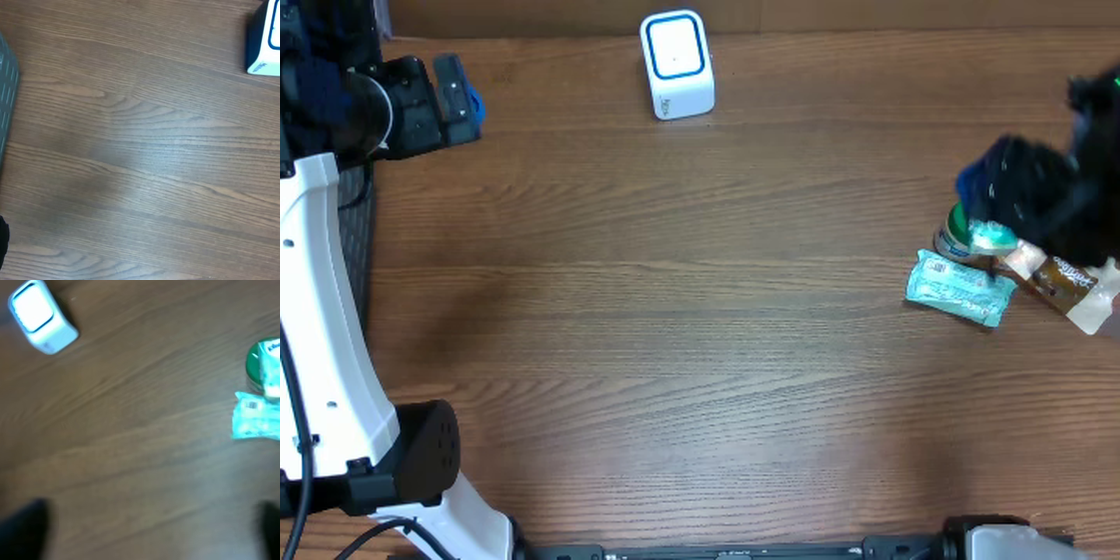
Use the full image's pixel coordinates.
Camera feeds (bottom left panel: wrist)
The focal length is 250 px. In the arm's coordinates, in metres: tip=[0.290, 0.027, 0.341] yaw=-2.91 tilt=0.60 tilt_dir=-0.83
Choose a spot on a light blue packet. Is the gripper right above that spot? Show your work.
Light blue packet: at (275, 418)
Where the gripper would land: (223, 457)
Offset right in the picture ≈ 0.079 m
Offset up in the picture ≈ 0.061 m
Picture right, in the arm's axes = (cos(yaw), sin(yaw)) = (cos(-2.91), sin(-2.91)) = (-0.973, -0.230)
Picture up, in the arm's axes = (-sin(yaw), cos(yaw)) = (0.230, -0.973)
Move = offset right * picture right + offset up * picture up = 0.079 * (-0.973, -0.230) + 0.061 * (0.230, -0.973) = (-0.063, -0.078) m
New position = tip + move = (0.290, 0.027) + (-0.063, -0.078) = (0.227, -0.051) m
Length of the move = sqrt((-0.063)^2 + (-0.078)^2) = 0.100 m
Lined up (within 0.02 m)? 0.100 >= 0.02, so no
